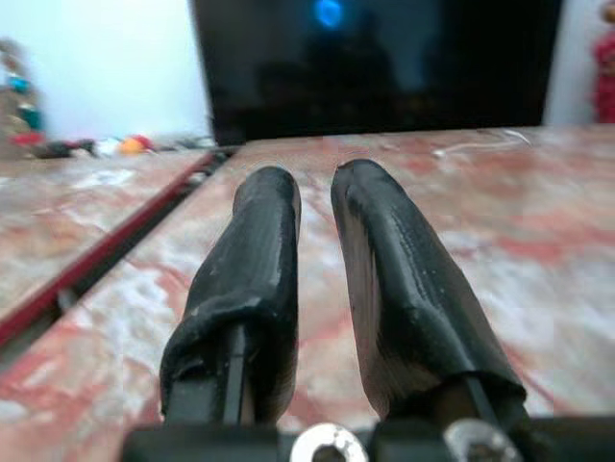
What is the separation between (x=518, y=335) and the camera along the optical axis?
0.274m

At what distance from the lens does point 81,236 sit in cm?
54.3

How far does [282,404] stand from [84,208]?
0.698 meters

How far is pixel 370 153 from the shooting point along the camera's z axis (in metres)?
0.800

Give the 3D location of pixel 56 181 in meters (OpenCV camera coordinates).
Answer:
(-0.563, -0.096, 0.872)

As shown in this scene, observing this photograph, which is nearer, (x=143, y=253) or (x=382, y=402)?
(x=382, y=402)

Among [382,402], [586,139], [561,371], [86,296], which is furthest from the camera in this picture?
[586,139]

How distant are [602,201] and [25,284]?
0.695 metres

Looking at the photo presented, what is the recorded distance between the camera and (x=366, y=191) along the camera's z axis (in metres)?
0.081

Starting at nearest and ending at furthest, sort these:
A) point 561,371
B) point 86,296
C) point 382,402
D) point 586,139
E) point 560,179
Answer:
point 382,402
point 561,371
point 86,296
point 560,179
point 586,139

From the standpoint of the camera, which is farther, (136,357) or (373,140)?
(373,140)

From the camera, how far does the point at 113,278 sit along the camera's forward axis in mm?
402

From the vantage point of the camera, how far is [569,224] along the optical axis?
429mm

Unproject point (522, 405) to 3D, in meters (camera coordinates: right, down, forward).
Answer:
(0.036, 0.030, 0.064)

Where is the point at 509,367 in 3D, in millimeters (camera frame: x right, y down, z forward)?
(36, 25, 67)

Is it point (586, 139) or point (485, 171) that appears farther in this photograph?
point (586, 139)

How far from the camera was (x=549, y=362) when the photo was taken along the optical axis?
24.9 cm

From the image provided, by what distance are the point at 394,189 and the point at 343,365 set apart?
0.204 metres

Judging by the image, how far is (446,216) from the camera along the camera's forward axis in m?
0.472

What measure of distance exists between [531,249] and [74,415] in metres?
0.409

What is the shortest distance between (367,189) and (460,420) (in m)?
0.045

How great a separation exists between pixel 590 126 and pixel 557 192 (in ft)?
1.651

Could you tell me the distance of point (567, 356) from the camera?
0.252m
